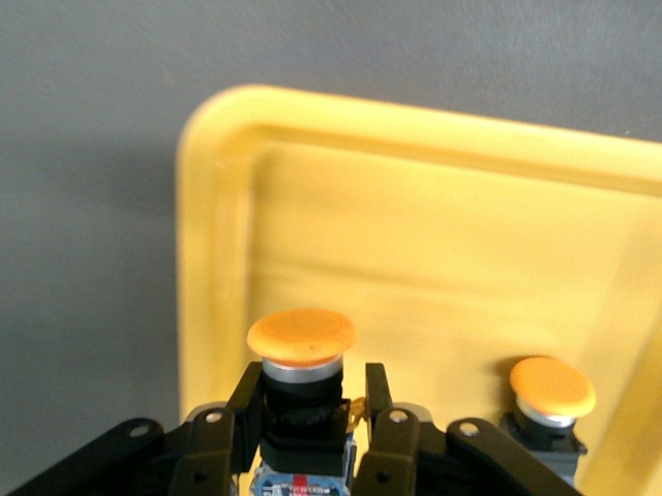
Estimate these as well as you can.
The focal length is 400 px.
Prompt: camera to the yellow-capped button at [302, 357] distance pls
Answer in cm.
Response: About 12.7 centimeters

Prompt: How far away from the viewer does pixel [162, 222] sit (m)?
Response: About 0.224 meters

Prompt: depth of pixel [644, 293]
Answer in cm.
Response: About 20.6 centimeters

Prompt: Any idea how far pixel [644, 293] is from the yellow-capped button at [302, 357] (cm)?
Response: About 18.9 centimeters

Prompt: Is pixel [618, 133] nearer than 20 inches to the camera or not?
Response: Yes

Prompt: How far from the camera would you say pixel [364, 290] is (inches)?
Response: About 8.7 inches

